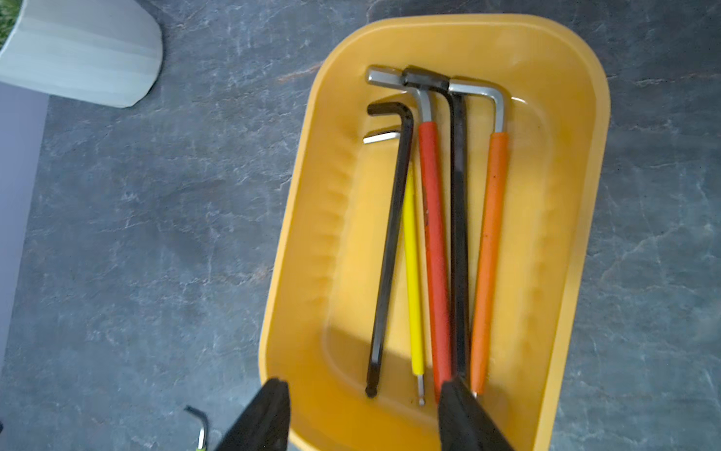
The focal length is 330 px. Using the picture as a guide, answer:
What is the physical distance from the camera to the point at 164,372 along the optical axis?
0.33 m

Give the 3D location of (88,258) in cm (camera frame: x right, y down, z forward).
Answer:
(-32.5, 3.6, 39.0)

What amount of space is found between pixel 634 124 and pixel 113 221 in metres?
0.49

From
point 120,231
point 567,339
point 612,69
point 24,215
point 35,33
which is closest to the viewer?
point 567,339

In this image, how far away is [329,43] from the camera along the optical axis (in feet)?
0.92

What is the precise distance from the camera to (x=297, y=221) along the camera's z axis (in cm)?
21.5

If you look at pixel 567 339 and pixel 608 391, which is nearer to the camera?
pixel 567 339

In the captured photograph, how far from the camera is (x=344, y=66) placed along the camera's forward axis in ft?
0.69

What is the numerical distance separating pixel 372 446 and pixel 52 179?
508mm

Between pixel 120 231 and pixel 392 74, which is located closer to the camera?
pixel 392 74

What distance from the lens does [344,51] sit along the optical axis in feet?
0.66

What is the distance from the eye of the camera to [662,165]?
0.630 ft

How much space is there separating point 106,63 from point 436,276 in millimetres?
349

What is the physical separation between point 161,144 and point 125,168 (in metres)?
0.06

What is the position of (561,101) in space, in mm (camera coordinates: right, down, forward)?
(116, -67, 189)

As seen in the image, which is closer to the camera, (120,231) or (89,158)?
(120,231)

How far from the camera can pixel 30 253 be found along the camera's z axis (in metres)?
0.44

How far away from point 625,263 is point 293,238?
20.2 centimetres

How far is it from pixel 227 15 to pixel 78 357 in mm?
401

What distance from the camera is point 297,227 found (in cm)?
21.6

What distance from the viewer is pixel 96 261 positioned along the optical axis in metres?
0.39

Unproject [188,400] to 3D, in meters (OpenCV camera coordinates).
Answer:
(-0.165, 0.156, 0.318)

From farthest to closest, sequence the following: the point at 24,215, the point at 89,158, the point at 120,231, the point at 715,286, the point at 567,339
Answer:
the point at 24,215, the point at 89,158, the point at 120,231, the point at 715,286, the point at 567,339
